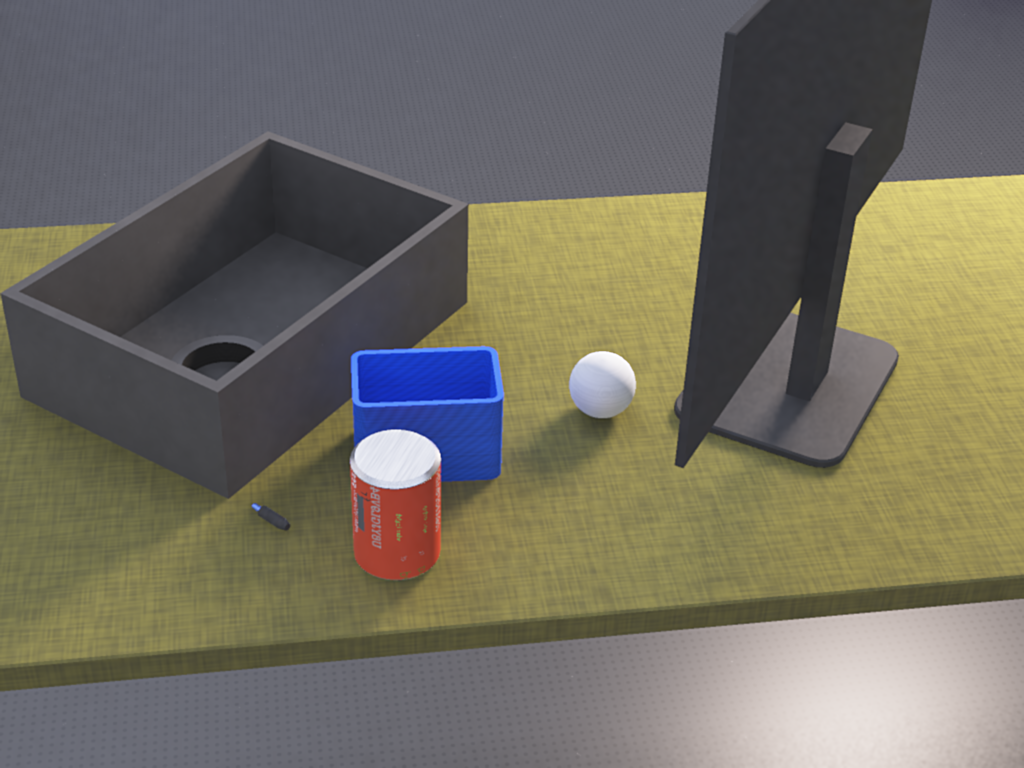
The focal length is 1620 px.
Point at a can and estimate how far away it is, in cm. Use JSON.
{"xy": [396, 504], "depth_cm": 131.2}
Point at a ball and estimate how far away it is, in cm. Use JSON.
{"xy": [602, 385], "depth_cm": 151.2}
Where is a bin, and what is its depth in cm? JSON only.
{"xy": [441, 421], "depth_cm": 143.0}
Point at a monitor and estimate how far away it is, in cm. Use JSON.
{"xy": [795, 224], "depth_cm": 140.4}
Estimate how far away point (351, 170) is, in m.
1.68
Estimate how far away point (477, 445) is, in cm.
145.1
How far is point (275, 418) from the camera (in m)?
1.46
